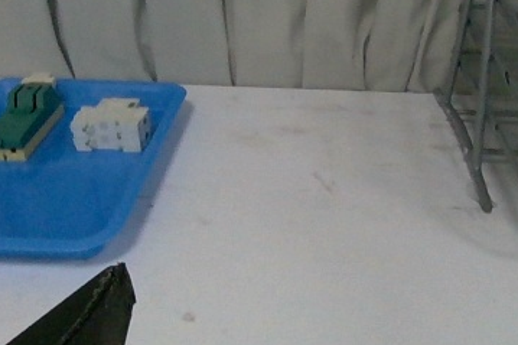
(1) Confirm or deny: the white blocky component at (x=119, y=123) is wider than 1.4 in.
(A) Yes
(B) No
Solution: A
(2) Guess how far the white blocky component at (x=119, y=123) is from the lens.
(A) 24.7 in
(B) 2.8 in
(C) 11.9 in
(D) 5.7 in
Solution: A
